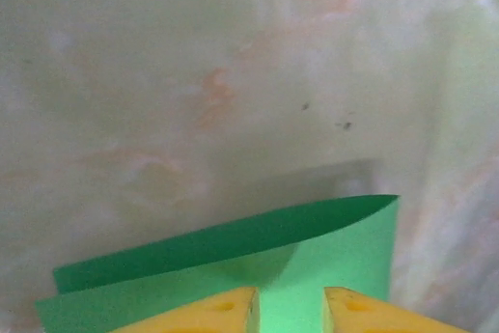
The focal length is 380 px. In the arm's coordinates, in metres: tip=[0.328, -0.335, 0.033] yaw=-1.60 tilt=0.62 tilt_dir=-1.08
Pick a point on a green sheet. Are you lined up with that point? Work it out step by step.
Green sheet: pixel (355, 239)
Where the gripper would land if it went straight down: (271, 265)
Error right in the picture ≈ 0.028 m
Error up in the picture ≈ 0.002 m
Picture right, in the arm's axes = (cos(yaw), sin(yaw)) = (cos(-1.60), sin(-1.60)) = (-0.029, -1.000)
Picture up, in the arm's axes = (-sin(yaw), cos(yaw)) = (1.000, -0.029)
Move = error right × picture right + error up × picture up = 0.028 × (-0.029, -1.000) + 0.002 × (1.000, -0.029) = (0.001, -0.028) m
New position = tip + move = (0.328, -0.335) + (0.001, -0.028) = (0.329, -0.363) m
Distance to move = √(0.001² + (-0.028)²) = 0.028 m
Lined up (within 0.02 m)? 0.028 ≥ 0.02, so no
